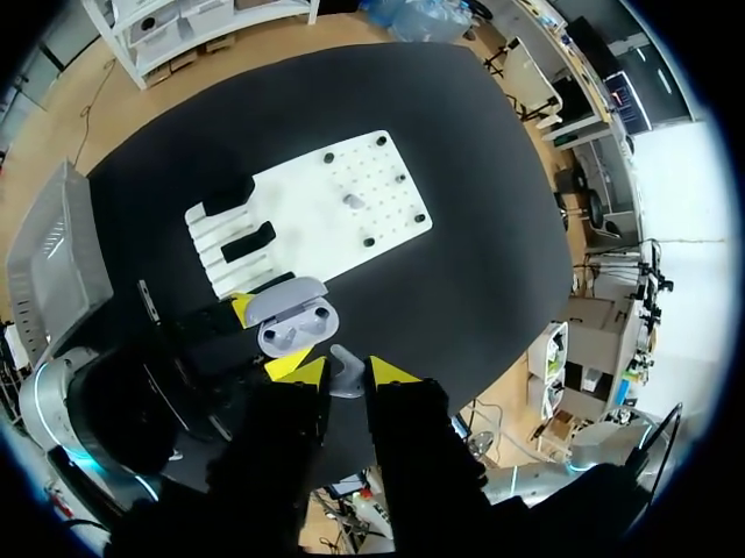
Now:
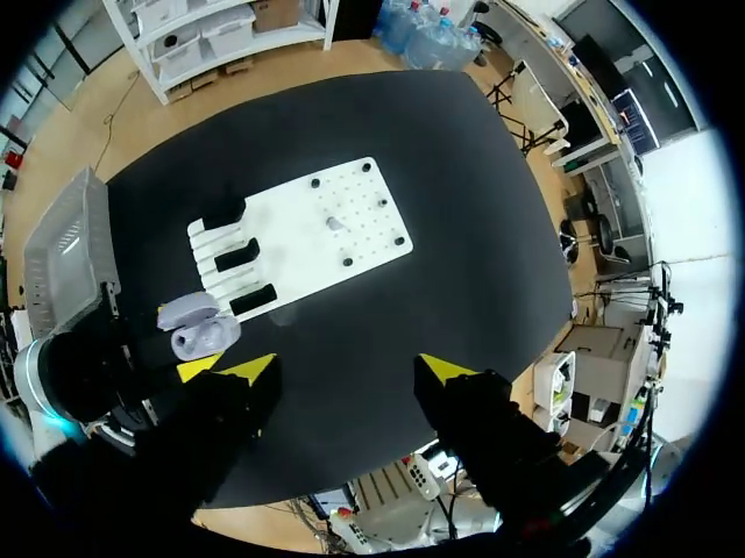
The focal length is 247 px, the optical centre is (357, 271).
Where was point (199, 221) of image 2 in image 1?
[198, 206]
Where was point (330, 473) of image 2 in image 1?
[359, 461]
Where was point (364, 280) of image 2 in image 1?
[387, 261]
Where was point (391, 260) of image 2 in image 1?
[412, 239]
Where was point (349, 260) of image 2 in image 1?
[371, 240]
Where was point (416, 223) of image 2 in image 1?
[433, 200]
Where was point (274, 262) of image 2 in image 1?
[288, 246]
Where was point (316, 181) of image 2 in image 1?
[329, 156]
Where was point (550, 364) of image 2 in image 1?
[544, 334]
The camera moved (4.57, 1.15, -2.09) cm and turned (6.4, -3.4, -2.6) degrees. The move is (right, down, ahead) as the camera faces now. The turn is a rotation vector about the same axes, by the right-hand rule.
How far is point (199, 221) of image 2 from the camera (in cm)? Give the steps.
In image 1: (198, 206)
Lens distortion: too large to triangulate
Depth ≈ 29.3 cm
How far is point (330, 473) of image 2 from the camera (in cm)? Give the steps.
In image 1: (359, 461)
Lens distortion: too large to triangulate
Depth ≈ 30.5 cm
